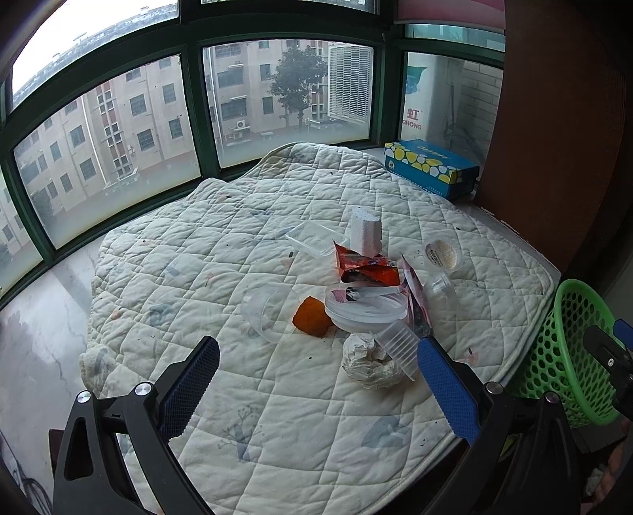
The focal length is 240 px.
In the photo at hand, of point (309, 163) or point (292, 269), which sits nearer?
point (292, 269)

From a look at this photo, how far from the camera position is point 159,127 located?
45.7 centimetres

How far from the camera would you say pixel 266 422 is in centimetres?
21.1

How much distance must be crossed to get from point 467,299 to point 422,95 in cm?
96.0

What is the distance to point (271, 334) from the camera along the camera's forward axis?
0.943 feet

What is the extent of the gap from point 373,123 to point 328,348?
0.835m

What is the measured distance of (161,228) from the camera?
461 millimetres

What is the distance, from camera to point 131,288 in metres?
0.339

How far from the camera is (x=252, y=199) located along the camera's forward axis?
1.701ft

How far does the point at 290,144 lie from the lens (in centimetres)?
64.0

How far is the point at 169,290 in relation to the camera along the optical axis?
0.337m

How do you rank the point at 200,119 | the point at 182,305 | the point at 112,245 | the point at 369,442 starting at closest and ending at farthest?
1. the point at 369,442
2. the point at 182,305
3. the point at 112,245
4. the point at 200,119

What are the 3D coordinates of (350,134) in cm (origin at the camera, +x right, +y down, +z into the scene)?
(12.5, -49.0, 78.6)

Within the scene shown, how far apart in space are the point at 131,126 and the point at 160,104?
9.3 centimetres

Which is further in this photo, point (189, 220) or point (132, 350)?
point (189, 220)

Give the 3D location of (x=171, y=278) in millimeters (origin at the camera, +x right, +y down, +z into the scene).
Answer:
(-241, 15, 357)

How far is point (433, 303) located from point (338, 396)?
182mm
